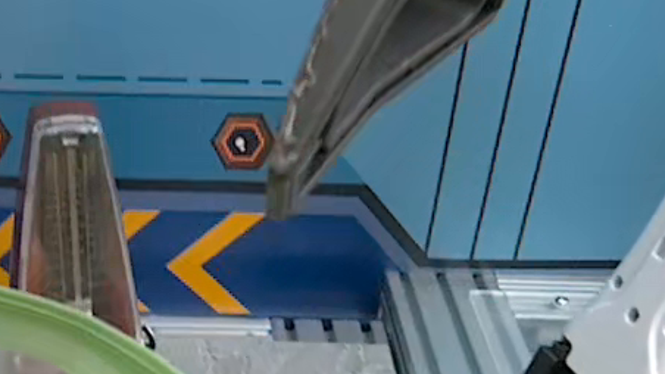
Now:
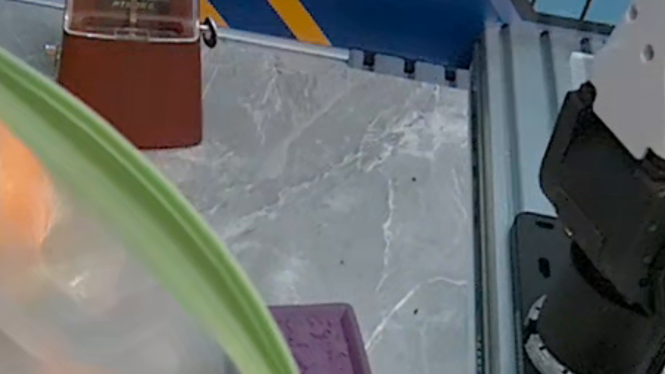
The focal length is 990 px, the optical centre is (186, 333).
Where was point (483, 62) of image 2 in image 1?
[392, 310]
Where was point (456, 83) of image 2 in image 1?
[374, 336]
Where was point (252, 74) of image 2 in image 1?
[189, 363]
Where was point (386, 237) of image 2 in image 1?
out of view
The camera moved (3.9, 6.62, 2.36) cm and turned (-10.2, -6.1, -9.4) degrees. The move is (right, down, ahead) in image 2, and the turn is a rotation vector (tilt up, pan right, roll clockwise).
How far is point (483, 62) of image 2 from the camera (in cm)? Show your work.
Match in image 1: (392, 310)
Lens distortion: small, but non-square pixels can throw off triangulation
Depth by eye ≈ 71.0 cm
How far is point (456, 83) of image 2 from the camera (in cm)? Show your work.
Match in image 1: (374, 336)
Lens distortion: small, but non-square pixels can throw off triangulation
Depth by eye ≈ 71.0 cm
